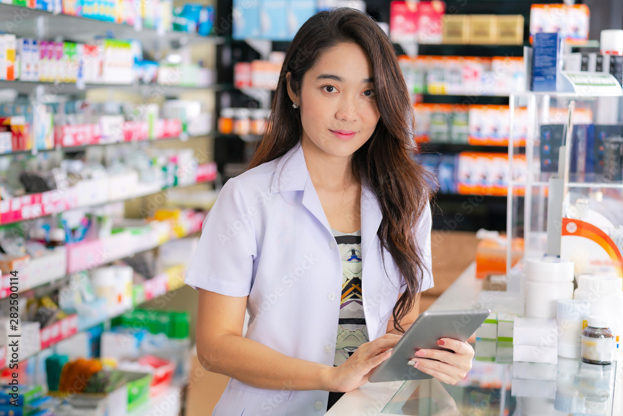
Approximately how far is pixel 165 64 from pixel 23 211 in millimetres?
1726

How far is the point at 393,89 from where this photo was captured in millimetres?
1488

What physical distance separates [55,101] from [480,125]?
3071 mm

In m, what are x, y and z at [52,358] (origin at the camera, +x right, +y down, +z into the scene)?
(-1.27, 0.74, 3.07)

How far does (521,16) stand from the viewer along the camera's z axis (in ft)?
15.4

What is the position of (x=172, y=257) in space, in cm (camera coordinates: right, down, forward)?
(-96, 34, 436)

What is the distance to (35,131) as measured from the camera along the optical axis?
9.28 ft

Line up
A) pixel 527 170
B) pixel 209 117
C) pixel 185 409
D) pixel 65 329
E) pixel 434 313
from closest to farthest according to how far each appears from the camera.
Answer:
pixel 434 313 → pixel 527 170 → pixel 65 329 → pixel 185 409 → pixel 209 117

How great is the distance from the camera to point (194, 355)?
161 inches

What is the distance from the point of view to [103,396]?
3.09 meters

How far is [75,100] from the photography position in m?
3.42

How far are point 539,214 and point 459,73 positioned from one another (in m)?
2.68

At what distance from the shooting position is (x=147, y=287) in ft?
12.6

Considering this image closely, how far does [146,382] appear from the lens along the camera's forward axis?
3.46 metres

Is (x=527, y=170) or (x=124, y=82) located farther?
(x=124, y=82)

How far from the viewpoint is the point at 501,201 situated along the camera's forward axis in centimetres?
495

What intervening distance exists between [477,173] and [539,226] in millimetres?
2546

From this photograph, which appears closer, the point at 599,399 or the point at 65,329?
the point at 599,399

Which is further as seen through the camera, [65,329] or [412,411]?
[65,329]

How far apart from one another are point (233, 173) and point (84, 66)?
78.8 inches

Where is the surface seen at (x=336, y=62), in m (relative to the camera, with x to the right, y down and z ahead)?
(0.06, -0.34, 1.47)

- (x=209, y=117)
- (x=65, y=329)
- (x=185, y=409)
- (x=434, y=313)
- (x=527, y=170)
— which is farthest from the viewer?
(x=209, y=117)

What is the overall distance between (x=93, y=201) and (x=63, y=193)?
0.94ft
